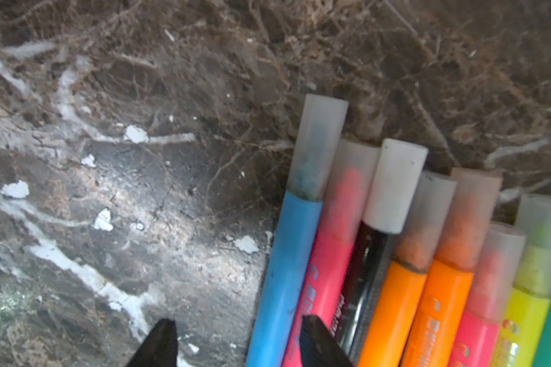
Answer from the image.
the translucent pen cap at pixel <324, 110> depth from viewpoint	4 inches
